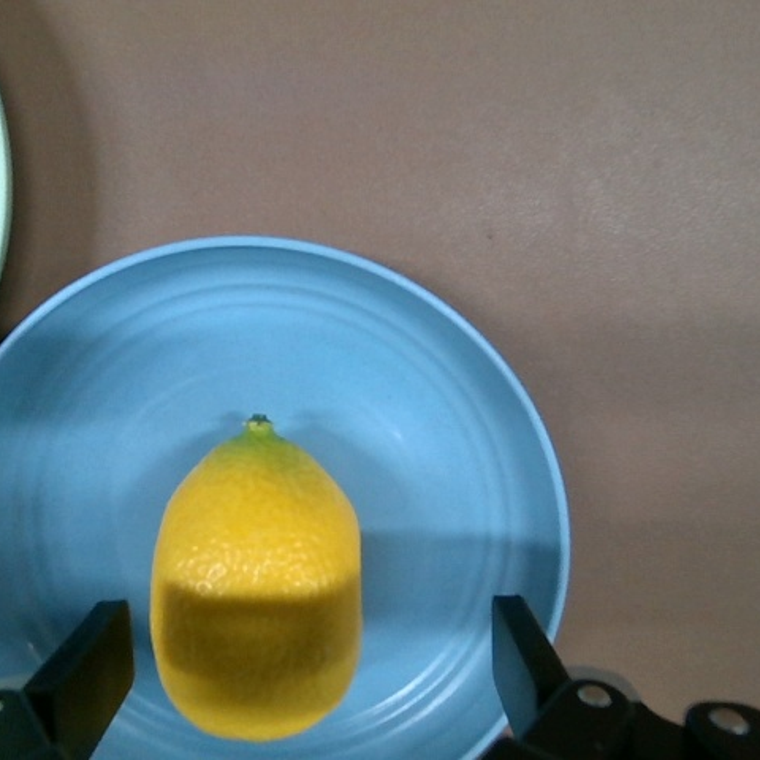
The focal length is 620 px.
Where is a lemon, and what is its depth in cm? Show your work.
Position in the image: (258, 578)
Edge pixels: (152, 579), (360, 579)
Apparent size = 360 - 152 = 208 px
Real size ≈ 5.5 cm
Distance = focal length * real size / apparent size = 620 * 5.5 / 208 = 16.4 cm
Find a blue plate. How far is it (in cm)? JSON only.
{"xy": [445, 412], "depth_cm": 19.5}
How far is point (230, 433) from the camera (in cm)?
20.2
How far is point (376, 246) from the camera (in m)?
0.200
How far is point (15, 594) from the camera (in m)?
0.201
